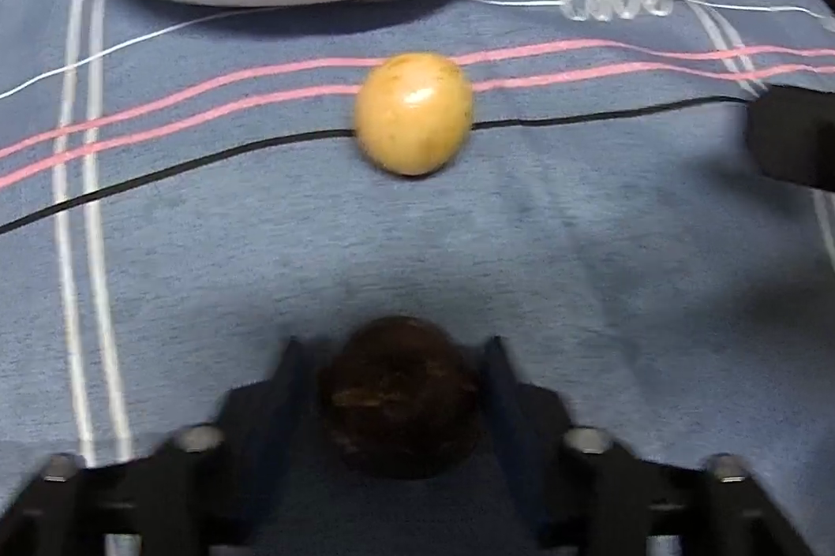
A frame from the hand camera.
Query: If the photo were rotated 90 degrees clockwise, which would be further right: the dark brown fruit @ (x=400, y=398) or the loose tan fruit @ (x=413, y=114)?
Result: The loose tan fruit.
Query: Reading the image line by line, starting at the top like a page of text, which of the dark brown fruit @ (x=400, y=398) or the loose tan fruit @ (x=413, y=114) comes earlier?
Result: The loose tan fruit.
Query: When the blue cloth @ (x=589, y=260) is dragged toward the photo's centre, which side of it leads, left or right?
Result: Left.
Query: To slide the blue cloth @ (x=589, y=260) to the horizontal centre of the photo, which way should it move, left or right?
Result: Left.
